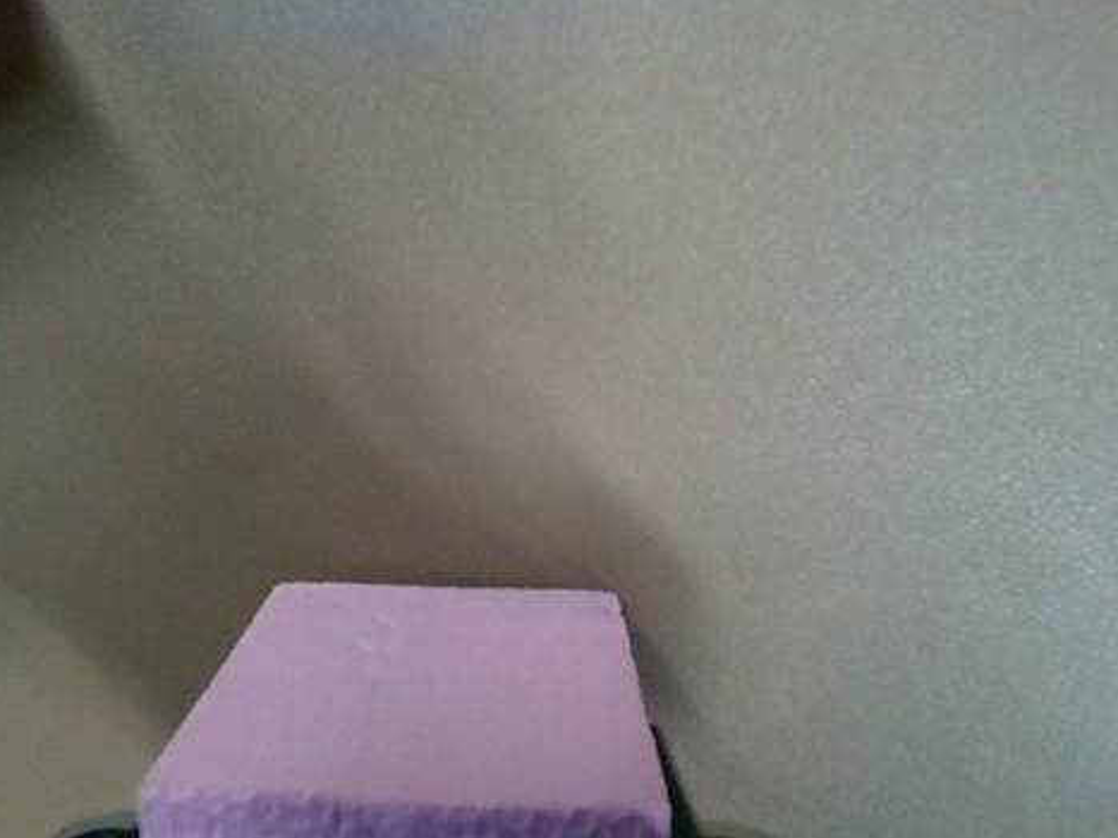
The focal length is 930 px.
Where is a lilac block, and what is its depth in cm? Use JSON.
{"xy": [403, 812], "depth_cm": 10.4}
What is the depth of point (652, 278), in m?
0.15
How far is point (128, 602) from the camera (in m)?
0.17
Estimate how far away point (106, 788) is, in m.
0.19
